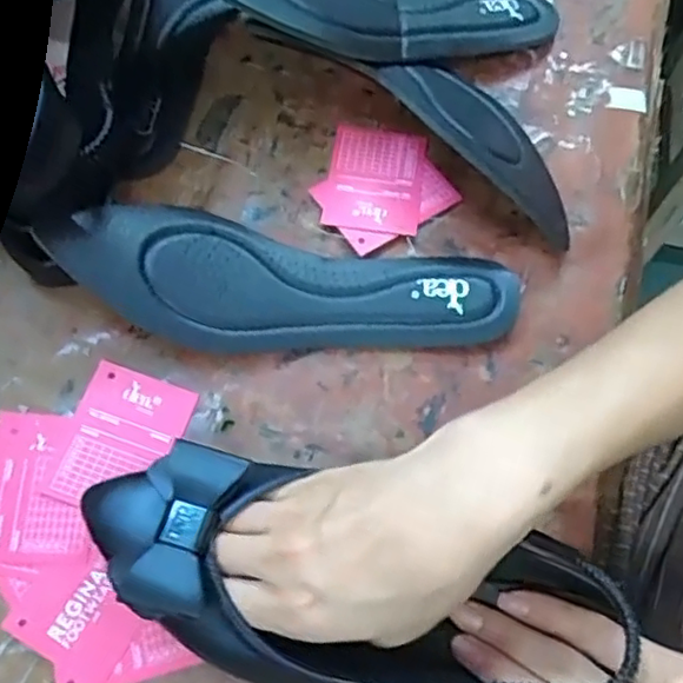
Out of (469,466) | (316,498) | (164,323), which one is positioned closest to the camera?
(469,466)

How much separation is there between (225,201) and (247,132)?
0.050 metres

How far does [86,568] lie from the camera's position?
346 mm

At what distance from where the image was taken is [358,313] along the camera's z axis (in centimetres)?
39.2

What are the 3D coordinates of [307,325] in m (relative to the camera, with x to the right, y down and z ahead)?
(-0.018, -0.009, 0.389)

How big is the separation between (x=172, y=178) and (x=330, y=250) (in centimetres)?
10.8

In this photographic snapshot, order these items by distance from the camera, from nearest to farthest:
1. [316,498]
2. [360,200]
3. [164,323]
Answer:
[316,498] → [164,323] → [360,200]

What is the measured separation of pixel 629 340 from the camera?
288mm

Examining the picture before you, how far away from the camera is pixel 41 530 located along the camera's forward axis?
35.1 cm

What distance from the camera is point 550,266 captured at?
407 mm

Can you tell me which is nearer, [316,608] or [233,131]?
[316,608]

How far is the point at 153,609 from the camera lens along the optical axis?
0.306 metres

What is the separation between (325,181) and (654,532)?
0.273 m

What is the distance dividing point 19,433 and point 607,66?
1.365 ft

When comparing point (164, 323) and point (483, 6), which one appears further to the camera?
point (483, 6)

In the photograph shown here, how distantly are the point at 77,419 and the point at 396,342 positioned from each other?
0.565ft

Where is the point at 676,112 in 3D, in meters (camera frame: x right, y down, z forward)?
(0.511, -0.350, 1.097)

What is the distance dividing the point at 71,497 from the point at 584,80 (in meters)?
0.394

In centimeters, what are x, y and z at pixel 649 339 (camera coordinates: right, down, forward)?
(12.1, -0.1, 28.3)

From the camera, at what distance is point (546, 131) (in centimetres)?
44.5

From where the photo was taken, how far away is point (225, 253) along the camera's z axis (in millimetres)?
398

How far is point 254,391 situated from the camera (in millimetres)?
384

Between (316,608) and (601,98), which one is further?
(601,98)
